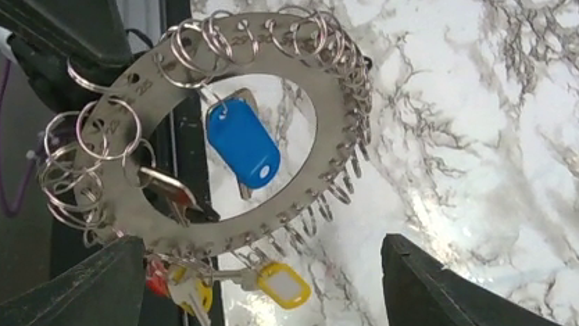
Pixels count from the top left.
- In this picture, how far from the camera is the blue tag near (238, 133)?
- 22.4cm
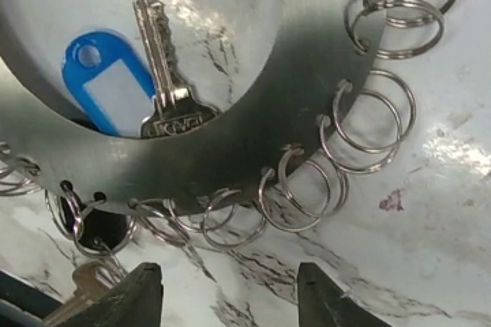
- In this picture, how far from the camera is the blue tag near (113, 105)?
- 16.3cm
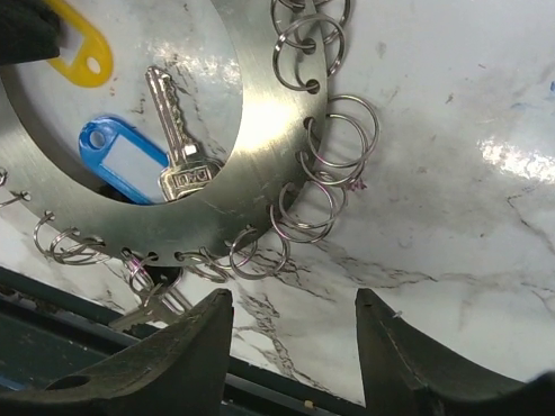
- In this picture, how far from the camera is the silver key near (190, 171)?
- 16.4cm
